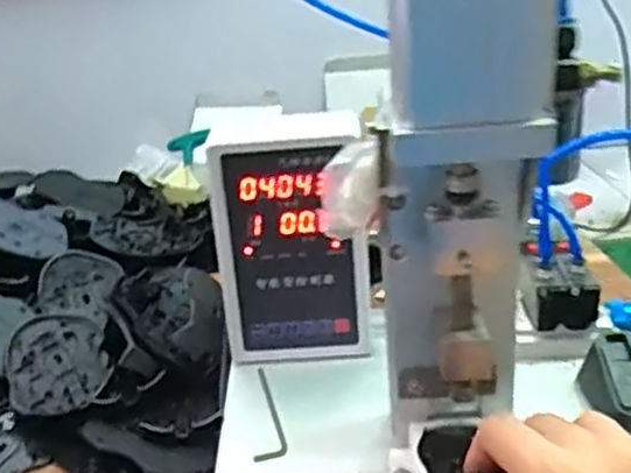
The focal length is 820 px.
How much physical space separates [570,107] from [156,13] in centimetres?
66.9

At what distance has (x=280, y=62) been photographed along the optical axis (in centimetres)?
143.2

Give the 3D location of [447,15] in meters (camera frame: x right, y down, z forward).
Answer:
(0.056, -0.093, 0.349)

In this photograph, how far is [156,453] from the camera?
1.792 ft

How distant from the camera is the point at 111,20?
4.292 feet

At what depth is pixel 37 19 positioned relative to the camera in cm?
124.2

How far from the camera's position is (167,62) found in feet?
4.54

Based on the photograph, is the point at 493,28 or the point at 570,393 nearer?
the point at 493,28

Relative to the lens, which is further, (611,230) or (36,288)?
(611,230)

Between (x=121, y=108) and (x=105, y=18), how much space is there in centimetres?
17.7

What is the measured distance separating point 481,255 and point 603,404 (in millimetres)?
172

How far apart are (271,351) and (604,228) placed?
1.585ft

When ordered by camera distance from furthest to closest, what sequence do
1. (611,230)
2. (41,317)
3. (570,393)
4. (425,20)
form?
(611,230) → (41,317) → (570,393) → (425,20)

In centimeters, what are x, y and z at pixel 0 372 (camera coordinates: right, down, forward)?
(-24.8, 10.7, 64.2)

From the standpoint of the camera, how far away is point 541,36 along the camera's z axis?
0.37m

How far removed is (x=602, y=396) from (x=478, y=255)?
0.17 metres

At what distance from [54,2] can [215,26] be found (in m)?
0.27

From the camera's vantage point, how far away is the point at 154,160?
108.3 cm

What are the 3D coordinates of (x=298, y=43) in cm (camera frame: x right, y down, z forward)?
(-3.0, -33.1, 141.1)

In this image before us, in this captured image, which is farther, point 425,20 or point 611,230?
point 611,230

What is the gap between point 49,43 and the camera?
1.29m

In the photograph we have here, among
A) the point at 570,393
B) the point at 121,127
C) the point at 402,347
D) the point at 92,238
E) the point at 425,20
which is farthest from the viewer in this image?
the point at 121,127

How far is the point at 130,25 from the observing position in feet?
4.35
